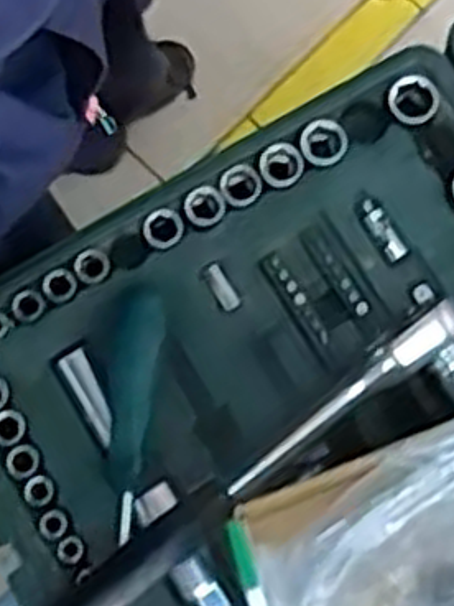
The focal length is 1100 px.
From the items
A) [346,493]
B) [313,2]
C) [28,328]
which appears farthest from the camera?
[313,2]

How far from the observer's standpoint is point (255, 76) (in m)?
1.52

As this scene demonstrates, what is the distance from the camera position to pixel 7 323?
1.897ft

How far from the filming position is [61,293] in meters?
0.58

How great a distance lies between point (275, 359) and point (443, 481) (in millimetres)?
107

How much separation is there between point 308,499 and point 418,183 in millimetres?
186

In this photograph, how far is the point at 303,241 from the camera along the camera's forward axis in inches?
23.45

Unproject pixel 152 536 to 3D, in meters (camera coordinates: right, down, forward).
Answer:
(-0.032, 0.103, 0.525)

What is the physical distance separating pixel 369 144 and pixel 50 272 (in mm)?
183

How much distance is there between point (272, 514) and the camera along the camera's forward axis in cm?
52.2

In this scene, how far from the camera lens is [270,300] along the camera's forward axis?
59.2 centimetres

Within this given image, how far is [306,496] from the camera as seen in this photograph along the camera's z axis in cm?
51.9

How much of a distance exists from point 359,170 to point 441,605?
224 mm

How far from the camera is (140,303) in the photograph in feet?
1.85

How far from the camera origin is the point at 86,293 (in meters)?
0.58

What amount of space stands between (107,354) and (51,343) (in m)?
0.03

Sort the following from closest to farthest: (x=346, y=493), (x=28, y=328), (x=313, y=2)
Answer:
(x=346, y=493), (x=28, y=328), (x=313, y=2)

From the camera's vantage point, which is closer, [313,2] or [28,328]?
[28,328]

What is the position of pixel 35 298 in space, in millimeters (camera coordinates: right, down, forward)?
(-96, -3, 580)

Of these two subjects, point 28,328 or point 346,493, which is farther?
point 28,328

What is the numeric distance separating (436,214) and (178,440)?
181mm

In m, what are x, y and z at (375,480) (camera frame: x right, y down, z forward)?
(0.067, 0.078, 0.505)
